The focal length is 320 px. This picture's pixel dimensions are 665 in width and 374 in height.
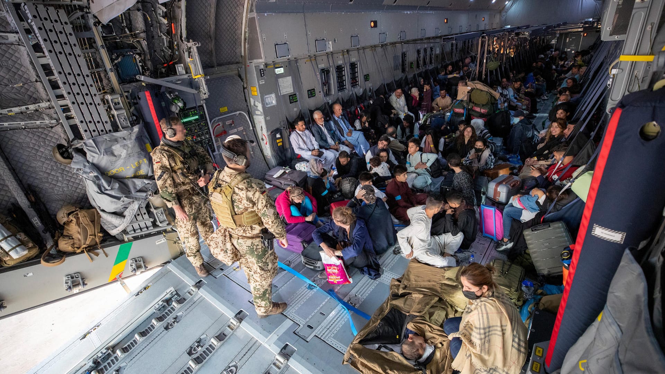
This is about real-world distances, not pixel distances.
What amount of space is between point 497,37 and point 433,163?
28.9 feet

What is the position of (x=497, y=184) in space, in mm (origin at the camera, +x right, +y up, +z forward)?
(2483, 36, 4754)

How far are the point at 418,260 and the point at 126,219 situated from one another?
3.84m

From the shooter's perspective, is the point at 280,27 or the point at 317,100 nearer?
the point at 280,27

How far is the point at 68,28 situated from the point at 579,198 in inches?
232

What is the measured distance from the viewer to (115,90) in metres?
4.09

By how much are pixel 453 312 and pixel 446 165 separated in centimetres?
333

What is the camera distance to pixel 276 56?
6.52m

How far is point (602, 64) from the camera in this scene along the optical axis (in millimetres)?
9523

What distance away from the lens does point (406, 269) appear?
382cm

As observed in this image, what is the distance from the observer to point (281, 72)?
681 cm

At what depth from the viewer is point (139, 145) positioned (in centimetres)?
416

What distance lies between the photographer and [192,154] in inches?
155

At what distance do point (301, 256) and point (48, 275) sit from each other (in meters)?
3.19

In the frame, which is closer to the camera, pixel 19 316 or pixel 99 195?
pixel 99 195

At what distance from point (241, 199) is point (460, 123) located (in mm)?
5468

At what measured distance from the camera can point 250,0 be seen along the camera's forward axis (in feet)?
19.2

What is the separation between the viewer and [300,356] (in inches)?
123

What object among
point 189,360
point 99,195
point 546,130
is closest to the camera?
point 189,360

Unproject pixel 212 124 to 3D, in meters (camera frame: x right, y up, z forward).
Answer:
(-2.26, 1.18, 5.96)

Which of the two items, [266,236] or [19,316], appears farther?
[19,316]

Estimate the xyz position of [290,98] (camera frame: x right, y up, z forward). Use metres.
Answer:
(-0.97, 2.02, 7.20)

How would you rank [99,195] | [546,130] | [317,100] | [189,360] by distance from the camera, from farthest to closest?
[317,100] > [546,130] > [99,195] > [189,360]
